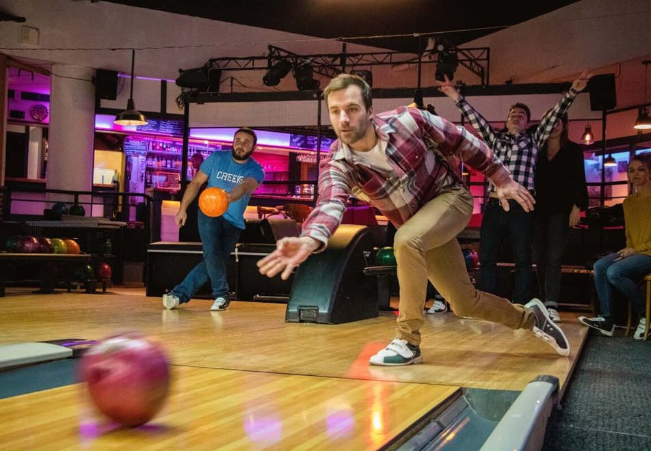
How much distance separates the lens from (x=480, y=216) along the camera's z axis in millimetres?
10695

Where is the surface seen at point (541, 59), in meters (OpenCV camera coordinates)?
(3.75, -2.90, 11.63)

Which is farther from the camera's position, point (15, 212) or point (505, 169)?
point (15, 212)

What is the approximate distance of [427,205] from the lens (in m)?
2.74

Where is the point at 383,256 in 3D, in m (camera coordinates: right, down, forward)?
(0.44, 0.24, 5.06)

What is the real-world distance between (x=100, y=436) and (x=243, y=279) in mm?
5010

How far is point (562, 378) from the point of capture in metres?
2.47

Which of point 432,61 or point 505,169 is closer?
point 505,169

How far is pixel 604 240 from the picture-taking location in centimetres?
752

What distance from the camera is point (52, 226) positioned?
31.1 feet

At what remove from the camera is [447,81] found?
4.31 metres

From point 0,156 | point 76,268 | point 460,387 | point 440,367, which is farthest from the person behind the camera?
point 0,156

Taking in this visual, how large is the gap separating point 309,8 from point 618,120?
6.81m

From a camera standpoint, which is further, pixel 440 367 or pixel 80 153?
pixel 80 153

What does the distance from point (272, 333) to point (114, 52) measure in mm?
10003

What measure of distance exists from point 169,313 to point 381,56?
1012 centimetres

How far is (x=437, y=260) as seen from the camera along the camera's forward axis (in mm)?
2867

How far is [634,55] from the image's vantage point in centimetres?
1001

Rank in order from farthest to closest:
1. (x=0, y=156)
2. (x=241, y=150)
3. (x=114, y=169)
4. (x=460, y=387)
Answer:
(x=114, y=169) > (x=0, y=156) > (x=241, y=150) > (x=460, y=387)

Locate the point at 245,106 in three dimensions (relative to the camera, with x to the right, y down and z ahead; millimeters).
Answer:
(-1522, -2279, 12773)

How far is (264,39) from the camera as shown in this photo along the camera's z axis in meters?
13.1

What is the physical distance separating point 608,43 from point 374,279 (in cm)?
748

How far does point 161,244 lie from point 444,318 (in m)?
2.98
